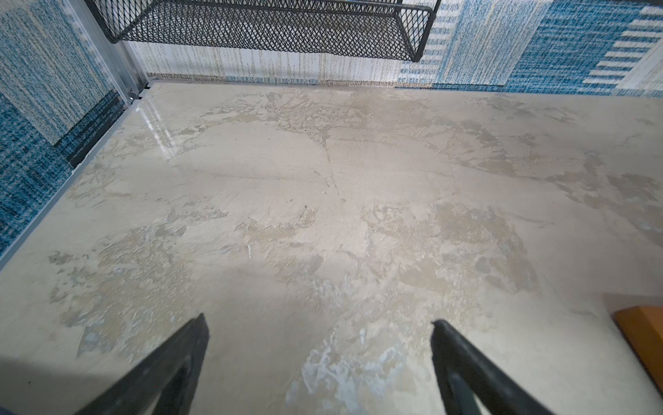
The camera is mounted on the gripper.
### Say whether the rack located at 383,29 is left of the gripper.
nope

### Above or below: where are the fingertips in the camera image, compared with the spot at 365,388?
above

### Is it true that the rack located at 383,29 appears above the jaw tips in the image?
yep

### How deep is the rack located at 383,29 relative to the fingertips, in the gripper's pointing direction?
about 12.1 in

